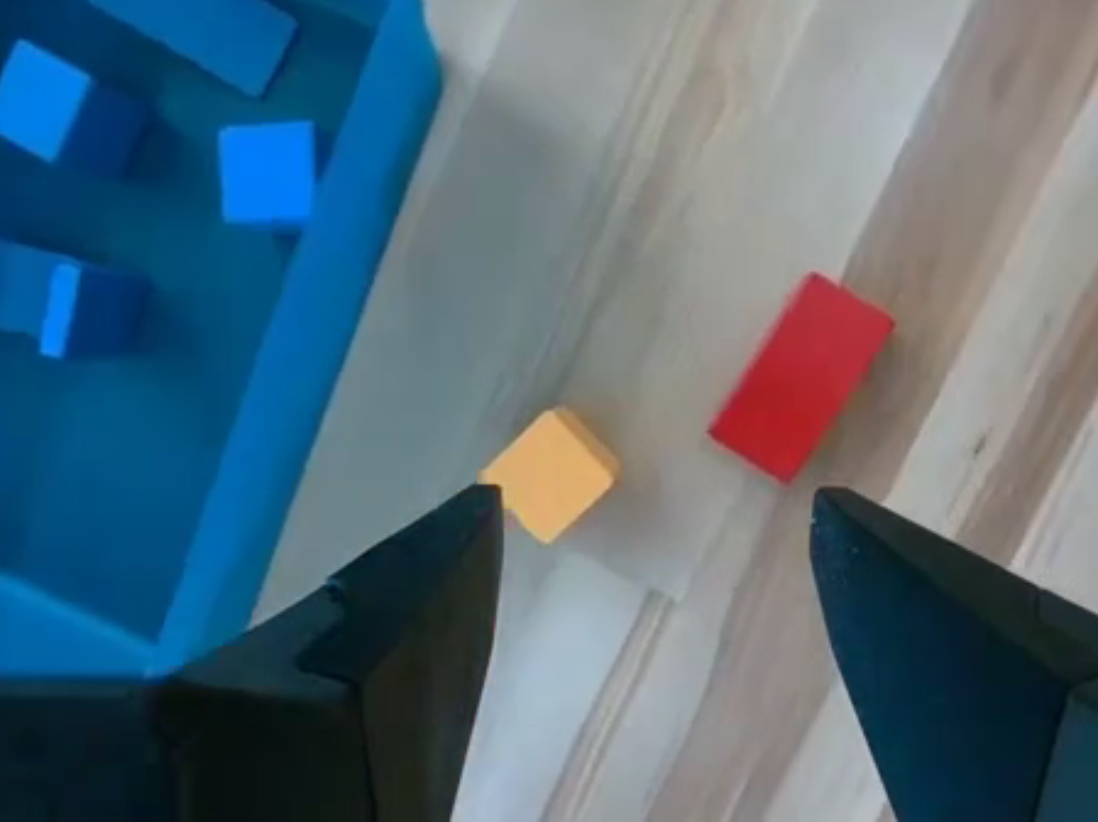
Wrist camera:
I'm about to grab the red block. How wide is it?
A. 5cm B. 3cm C. 8cm

B

Which has the lower depth value, the red block or the blue bin?
A. the blue bin B. the red block

B

Actual length of the red block, please.
A. 21cm B. 11cm C. 6cm

C

Tell me the distance from the viewpoint to the small orange cube.
A. 23cm B. 47cm C. 94cm

A

